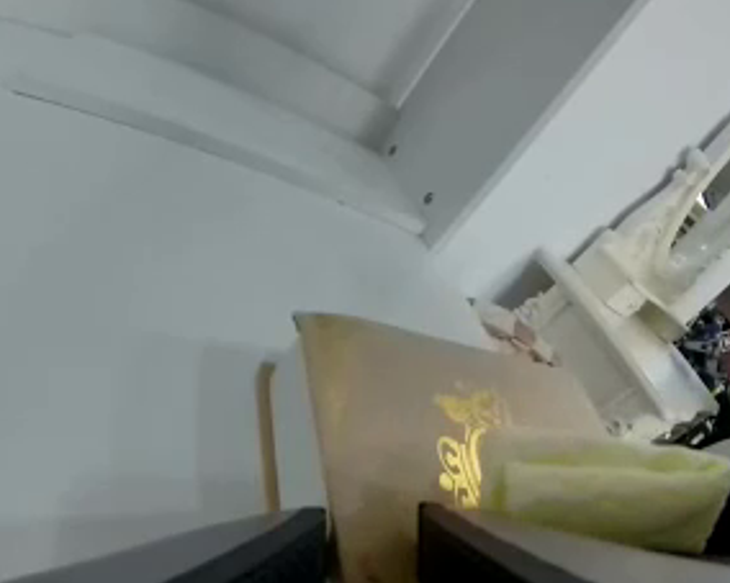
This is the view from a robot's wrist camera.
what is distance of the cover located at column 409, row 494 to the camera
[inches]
4 inches or so.
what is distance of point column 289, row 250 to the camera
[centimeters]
It's about 27 centimeters away.
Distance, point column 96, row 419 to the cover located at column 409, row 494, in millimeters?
Straight line: 113 millimeters.
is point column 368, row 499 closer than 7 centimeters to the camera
no
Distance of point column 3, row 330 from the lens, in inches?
Somewhere near 5 inches.
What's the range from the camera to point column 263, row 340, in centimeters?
About 19 centimeters from the camera.
